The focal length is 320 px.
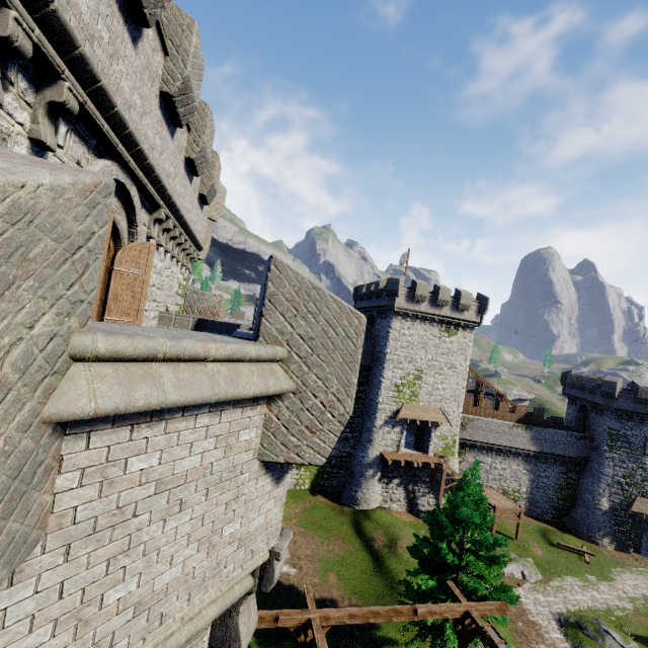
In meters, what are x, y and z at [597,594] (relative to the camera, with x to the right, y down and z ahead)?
(21.94, 21.70, 25.95)

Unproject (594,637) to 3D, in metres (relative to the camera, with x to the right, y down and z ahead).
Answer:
(17.44, 20.17, 20.86)

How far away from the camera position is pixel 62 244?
1634 millimetres

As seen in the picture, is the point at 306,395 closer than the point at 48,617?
No

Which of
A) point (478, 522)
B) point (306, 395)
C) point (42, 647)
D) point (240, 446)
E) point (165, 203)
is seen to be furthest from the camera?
point (478, 522)

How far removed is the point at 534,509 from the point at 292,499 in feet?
90.4

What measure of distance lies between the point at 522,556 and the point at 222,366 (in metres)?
38.3

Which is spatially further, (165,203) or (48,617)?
(165,203)

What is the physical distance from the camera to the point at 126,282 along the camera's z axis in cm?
764

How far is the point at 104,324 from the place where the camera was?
270 cm

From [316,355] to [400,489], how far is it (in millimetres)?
34404

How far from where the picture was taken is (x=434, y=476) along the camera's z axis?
33312mm

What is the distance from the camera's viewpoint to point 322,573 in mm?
23109

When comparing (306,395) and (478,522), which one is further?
(478,522)

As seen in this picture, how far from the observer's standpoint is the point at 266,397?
3.56 m

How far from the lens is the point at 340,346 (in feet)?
12.3

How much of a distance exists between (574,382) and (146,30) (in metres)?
51.5

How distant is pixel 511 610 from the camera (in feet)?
74.8

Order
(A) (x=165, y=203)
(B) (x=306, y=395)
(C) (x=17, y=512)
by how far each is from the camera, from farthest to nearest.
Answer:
(A) (x=165, y=203), (B) (x=306, y=395), (C) (x=17, y=512)

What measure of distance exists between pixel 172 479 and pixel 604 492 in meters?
46.9

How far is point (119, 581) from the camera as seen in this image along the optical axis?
2402 millimetres

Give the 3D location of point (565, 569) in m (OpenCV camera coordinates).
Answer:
(21.23, 21.59, 28.48)

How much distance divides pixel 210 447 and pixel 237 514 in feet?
3.23
